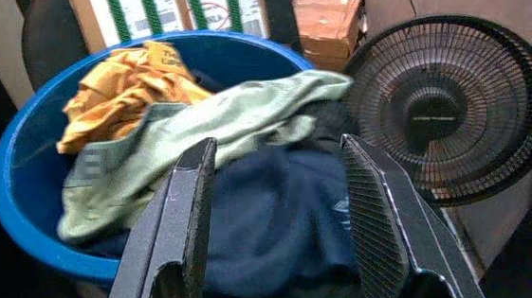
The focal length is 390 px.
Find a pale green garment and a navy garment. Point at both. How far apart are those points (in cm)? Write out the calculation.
Pale green garment: pixel (210, 127), depth: about 33.6 cm
Navy garment: pixel (286, 227), depth: about 22.0 cm
Offset across the image: about 7.1 cm
Depth offset = 33.6 - 22.0 = 11.6 cm
Total distance = sqrt(offset across the image^2 + depth offset^2) = sqrt(7.1^2 + 11.6^2) = 13.6 cm
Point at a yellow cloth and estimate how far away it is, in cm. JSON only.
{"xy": [119, 95], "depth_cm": 40.3}
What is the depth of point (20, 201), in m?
0.325
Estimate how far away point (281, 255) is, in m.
0.205
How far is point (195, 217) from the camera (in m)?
0.078
